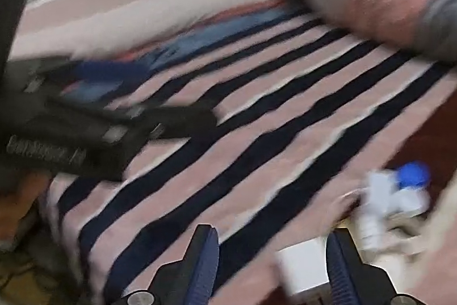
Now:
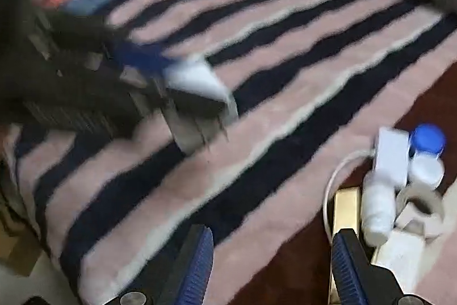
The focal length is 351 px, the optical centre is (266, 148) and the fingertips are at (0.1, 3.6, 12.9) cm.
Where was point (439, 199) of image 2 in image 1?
[423, 223]
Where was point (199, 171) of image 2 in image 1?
[219, 216]
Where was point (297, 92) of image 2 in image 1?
[300, 148]
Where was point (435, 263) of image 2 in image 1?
[419, 276]
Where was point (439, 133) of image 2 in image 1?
[423, 167]
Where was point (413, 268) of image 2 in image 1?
[400, 281]
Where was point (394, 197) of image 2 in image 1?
[383, 223]
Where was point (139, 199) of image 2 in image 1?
[171, 241]
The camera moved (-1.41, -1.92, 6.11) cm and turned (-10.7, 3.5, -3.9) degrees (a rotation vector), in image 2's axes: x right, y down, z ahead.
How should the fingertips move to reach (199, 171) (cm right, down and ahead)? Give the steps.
In image 1: (219, 216)
Lens distortion: small
Corrected for the turn = (219, 216) rotated by (10.7, -3.5, 3.9) degrees = (196, 146)
Shift in y = 146 − 171 = -25 px
Pixels from centre = 146 − 148 = -2 px
Depth = (focal length × move down − pixels from centre × move ahead) / shift = (351 × (-1.92) − (-2) × 6.11) / (-25) = (-673.92 − (-12.22)) / (-25) = -661.7 / (-25) = 26.5 cm
Right of the camera = (x − centre x) × depth / focal length = (199 − 266) × 26.5 / 351 = -5.1 cm
Down from the camera = (y − centre y) × depth / focal length = (171 − 148) × 26.5 / 351 = 1.7 cm
Offset = (right, down, depth) − fingertips = (-5.1, 1.7, 26.5) − (0.1, 3.6, 12.9) = (-5.2, -1.9, 13.6) cm
Is that point where the fingertips would close? no
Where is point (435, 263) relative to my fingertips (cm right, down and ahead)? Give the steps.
In image 1: (419, 276)
Lens distortion: noticeable, but triangulation still works here
Corrected for the turn = (419, 276) rotated by (10.7, -3.5, 3.9) degrees = (381, 212)
Shift in x = 381 − 435 = -54 px
Pixels from centre = 381 − 266 = 115 px
Depth = (focal length × move right − pixels from centre × move ahead) / shift = (351 × (-1.41) − 115 × 6.11) / (-54) = (-494.91 − 702.65) / (-54) = -1197.56 / (-54) = 22.2 cm
Right of the camera ≈ 12.1 cm
Down from the camera ≈ 8.3 cm
Offset = (right, down, depth) − fingertips = (12.1, 8.3, 22.2) − (0.1, 3.6, 12.9) = (12.0, 4.7, 9.3) cm
Is that point where the fingertips would close? no
